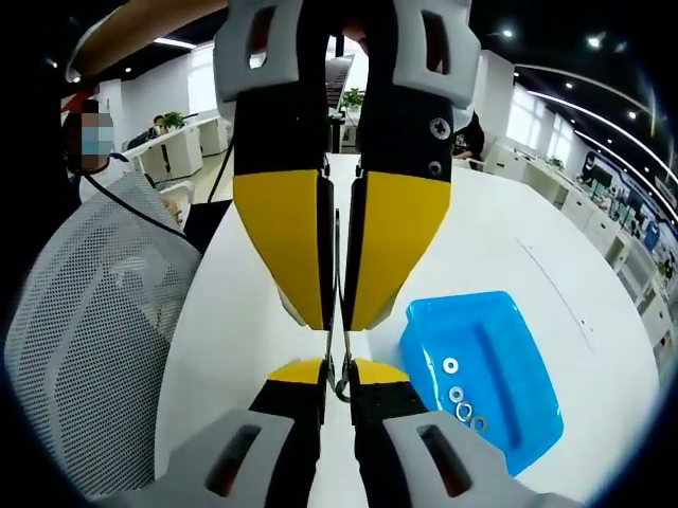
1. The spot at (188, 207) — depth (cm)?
~75.8 cm
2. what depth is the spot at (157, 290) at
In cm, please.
~19.0 cm
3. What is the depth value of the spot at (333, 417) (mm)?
~145 mm
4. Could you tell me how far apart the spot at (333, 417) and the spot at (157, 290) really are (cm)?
~22.7 cm
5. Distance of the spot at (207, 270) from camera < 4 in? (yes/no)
no
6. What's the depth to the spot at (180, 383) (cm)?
~14.3 cm
